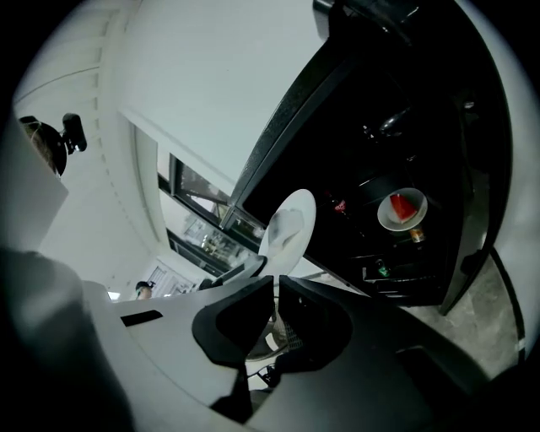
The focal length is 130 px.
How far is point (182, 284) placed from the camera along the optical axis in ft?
10.754

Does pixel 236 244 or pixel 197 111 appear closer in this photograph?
pixel 197 111

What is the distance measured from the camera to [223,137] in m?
0.562

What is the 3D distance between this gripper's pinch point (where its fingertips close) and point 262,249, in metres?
0.116

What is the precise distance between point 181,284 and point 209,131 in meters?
4.689

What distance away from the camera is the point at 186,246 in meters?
2.500

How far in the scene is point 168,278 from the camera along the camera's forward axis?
3.121 metres

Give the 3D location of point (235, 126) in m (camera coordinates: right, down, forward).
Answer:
(-0.192, -0.420, 0.514)

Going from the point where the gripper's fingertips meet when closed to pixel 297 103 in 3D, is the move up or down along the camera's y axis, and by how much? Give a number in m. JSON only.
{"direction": "up", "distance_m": 0.160}

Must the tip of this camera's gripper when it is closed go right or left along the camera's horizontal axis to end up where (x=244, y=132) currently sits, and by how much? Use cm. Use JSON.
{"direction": "left", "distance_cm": 14.5}

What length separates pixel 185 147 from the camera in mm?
629

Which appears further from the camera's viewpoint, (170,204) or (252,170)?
(170,204)

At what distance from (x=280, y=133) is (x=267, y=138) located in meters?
0.018

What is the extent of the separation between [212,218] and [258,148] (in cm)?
157.8

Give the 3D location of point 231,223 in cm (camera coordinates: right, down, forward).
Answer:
(-52.7, 9.4, 144.5)

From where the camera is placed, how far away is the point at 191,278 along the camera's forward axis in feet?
10.957

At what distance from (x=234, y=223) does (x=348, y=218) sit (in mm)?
1428

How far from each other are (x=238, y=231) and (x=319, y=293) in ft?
5.470

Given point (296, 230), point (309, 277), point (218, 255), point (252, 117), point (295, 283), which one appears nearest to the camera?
point (295, 283)

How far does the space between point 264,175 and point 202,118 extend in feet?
2.128

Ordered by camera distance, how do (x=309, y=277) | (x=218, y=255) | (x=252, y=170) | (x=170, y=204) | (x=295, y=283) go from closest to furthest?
(x=295, y=283)
(x=252, y=170)
(x=309, y=277)
(x=170, y=204)
(x=218, y=255)

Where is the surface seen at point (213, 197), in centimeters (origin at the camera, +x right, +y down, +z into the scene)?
(-74.8, -20.5, 140.2)

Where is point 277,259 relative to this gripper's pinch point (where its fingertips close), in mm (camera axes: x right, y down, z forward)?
(8, 10, 70)

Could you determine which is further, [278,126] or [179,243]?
[179,243]

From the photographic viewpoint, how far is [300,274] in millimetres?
1309

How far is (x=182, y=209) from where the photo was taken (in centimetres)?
159.1

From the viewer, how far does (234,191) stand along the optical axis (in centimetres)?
25.5
